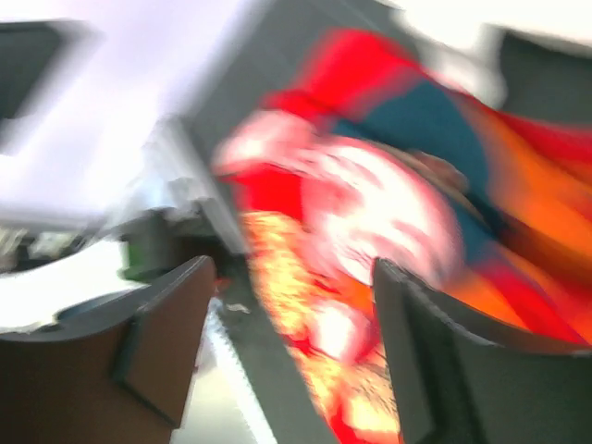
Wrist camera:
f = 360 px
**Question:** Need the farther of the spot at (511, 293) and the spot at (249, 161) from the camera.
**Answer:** The spot at (249, 161).

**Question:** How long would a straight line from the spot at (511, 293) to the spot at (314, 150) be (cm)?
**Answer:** 24.3 centimetres.

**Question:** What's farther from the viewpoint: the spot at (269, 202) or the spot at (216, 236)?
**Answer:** The spot at (216, 236).

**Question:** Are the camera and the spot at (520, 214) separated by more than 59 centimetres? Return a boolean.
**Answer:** False

